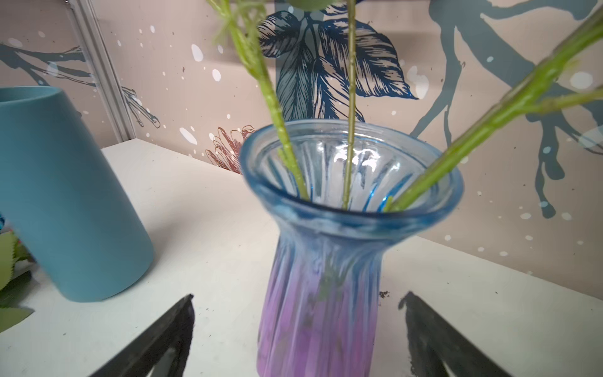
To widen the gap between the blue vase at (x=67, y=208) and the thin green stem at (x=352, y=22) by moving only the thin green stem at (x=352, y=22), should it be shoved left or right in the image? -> right
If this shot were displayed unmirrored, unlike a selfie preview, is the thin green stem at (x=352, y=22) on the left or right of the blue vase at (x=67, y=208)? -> right
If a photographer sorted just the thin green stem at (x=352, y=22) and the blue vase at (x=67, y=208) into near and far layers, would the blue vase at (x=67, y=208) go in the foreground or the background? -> the foreground
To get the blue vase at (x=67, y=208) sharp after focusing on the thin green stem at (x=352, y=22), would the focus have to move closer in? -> yes
